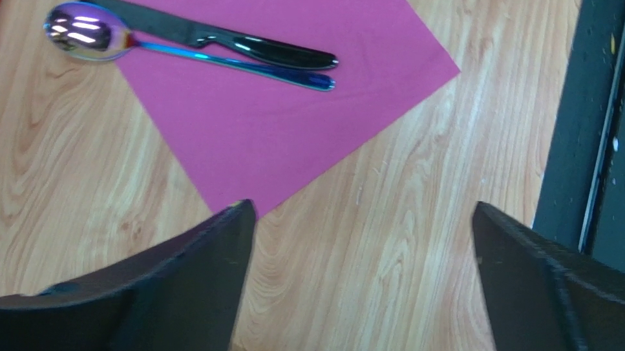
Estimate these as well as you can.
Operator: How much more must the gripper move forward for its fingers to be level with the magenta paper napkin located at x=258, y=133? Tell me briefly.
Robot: About 12.7 cm along the axis.
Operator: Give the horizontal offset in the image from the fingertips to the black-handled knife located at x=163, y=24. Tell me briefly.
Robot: Looks like 15.3 cm left.
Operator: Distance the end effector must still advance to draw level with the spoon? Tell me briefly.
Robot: Around 18.6 cm to go.
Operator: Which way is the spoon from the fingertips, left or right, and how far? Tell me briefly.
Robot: For the spoon: 20.6 cm left.
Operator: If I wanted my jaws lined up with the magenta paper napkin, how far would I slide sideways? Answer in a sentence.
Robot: It's 7.8 cm left.
